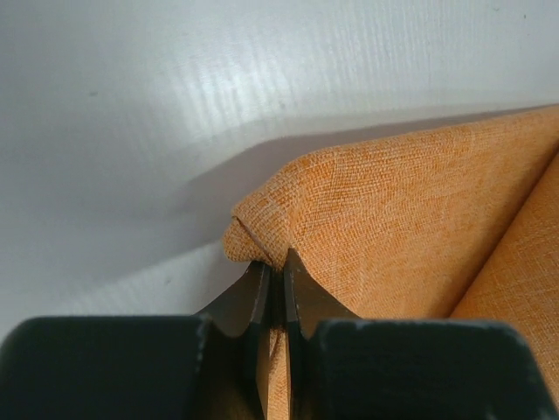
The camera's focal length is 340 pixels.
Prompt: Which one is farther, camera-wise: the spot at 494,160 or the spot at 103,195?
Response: the spot at 494,160

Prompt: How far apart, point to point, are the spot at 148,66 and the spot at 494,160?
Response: 7.3 in

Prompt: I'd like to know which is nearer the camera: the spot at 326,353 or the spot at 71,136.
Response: the spot at 326,353

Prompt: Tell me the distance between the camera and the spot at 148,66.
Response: 4.7 in

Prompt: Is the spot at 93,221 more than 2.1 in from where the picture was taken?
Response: yes

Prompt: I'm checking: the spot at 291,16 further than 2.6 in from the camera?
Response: yes

